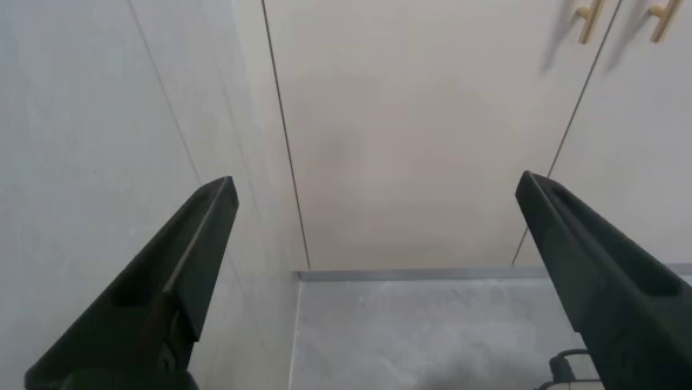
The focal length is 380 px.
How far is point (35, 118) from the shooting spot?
0.506 ft

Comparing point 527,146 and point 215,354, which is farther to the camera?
point 527,146

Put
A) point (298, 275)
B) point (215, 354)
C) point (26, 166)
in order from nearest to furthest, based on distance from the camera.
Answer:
point (26, 166) → point (215, 354) → point (298, 275)

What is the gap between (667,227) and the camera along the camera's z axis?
65.3cm

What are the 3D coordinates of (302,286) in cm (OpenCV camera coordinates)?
(-9.7, 19.9, 83.1)

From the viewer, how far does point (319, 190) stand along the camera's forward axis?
0.59 meters

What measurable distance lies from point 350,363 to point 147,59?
630 millimetres

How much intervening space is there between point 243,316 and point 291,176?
223 mm

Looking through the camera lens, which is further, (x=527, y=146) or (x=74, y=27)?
(x=527, y=146)

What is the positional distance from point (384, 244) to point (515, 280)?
346 mm

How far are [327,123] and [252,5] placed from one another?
16.4 centimetres

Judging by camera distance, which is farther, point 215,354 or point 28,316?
point 215,354

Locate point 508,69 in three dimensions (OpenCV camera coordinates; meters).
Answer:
(0.190, -0.147, 0.445)

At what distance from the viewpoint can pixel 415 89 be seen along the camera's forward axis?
1.523ft

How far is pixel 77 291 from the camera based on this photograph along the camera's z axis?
17.5cm

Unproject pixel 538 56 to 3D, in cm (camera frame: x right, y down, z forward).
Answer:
(22.1, -15.8, 43.3)

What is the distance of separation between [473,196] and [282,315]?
0.37 meters

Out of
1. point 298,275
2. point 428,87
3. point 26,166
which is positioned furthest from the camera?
point 298,275

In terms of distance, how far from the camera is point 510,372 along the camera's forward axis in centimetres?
68.3

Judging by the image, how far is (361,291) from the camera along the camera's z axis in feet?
2.69

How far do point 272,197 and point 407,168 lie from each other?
20.4cm

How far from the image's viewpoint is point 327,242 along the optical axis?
26.65 inches

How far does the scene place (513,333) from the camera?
2.420ft
